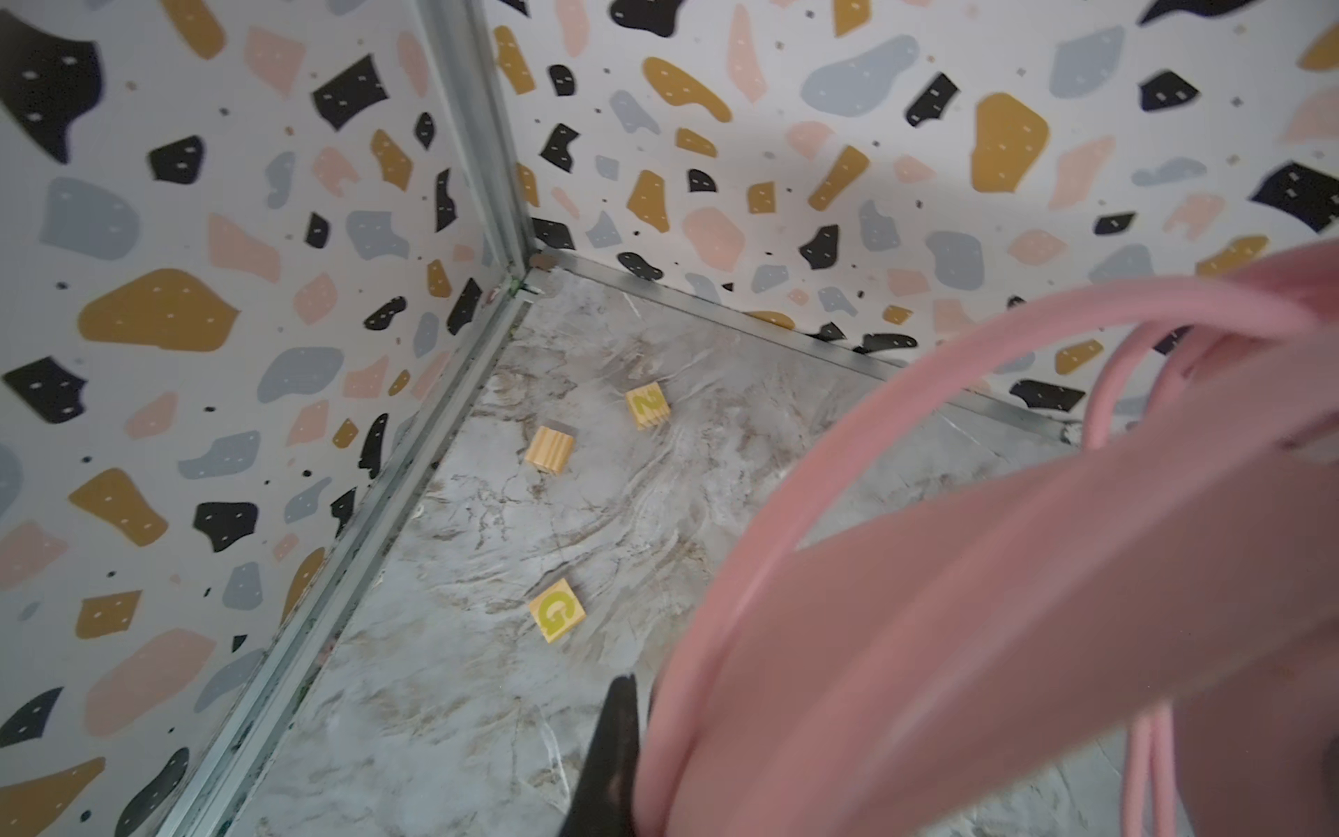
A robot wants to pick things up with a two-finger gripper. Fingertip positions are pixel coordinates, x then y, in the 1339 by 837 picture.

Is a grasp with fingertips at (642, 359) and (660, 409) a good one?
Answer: No

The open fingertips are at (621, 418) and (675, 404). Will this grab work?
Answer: Yes

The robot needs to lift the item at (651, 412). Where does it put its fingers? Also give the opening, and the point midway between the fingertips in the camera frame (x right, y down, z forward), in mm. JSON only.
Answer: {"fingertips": [[619, 420], [674, 399]], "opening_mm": 52, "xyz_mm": [-12, -24, 403]}

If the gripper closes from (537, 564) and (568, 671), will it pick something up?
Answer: Yes

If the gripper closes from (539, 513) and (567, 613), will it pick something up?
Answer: No

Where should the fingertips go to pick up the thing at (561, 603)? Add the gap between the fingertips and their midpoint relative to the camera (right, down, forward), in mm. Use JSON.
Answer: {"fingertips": [[527, 635], [589, 589]], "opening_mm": 51, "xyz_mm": [-73, 114, 335]}

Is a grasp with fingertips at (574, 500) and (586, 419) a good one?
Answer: No

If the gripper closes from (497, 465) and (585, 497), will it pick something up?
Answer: No

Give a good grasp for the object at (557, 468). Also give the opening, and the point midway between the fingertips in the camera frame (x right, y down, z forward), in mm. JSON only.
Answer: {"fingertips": [[523, 444], [581, 465]], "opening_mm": 51, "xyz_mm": [-88, 11, 382]}

